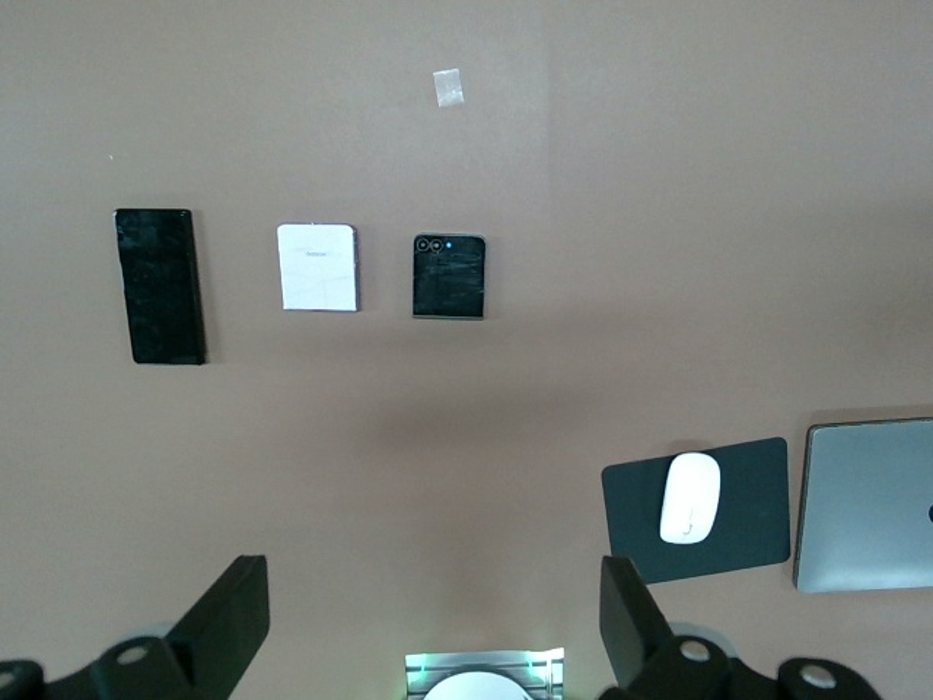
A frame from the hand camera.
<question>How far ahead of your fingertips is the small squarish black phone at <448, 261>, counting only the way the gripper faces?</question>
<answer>16.1 in</answer>
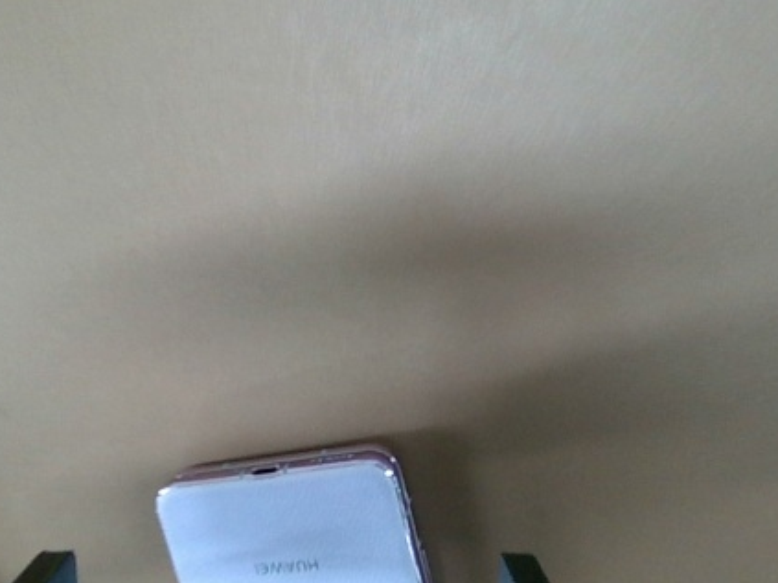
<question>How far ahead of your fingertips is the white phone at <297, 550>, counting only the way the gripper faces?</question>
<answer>1.6 in</answer>
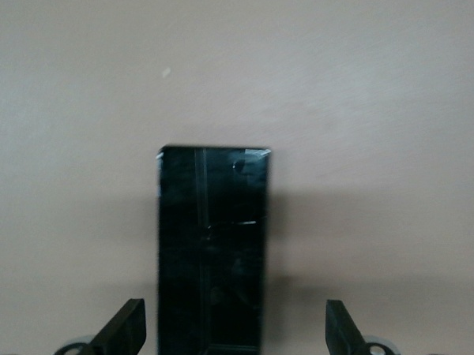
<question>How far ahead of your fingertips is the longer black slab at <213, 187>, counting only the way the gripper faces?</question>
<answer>0.7 in</answer>
